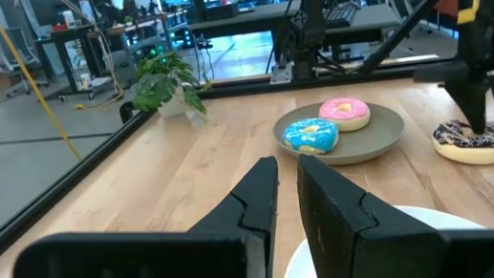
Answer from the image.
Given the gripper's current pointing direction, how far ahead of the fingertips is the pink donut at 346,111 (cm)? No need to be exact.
37 cm in the pointing direction.
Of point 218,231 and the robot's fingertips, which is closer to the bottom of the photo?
Point 218,231 is nearer the bottom of the photo than the robot's fingertips.
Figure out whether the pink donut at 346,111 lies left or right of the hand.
Easy: right.
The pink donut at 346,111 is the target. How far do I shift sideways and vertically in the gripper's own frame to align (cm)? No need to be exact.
The alignment correction needed for the pink donut at 346,111 in the gripper frame is 13 cm to the right and 12 cm down.
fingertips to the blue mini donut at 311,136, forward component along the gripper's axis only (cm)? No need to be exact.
31 cm.
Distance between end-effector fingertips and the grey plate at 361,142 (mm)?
Estimated at 377 mm.
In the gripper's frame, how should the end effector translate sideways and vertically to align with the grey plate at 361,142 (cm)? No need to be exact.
To line the gripper up with the grey plate at 361,142 in its own frame, it should move 15 cm to the right and 15 cm down.
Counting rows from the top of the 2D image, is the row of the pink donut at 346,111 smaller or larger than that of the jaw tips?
The row number is smaller for the pink donut at 346,111.
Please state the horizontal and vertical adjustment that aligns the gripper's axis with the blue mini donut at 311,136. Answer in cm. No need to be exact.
Go 7 cm to the right and 13 cm down.
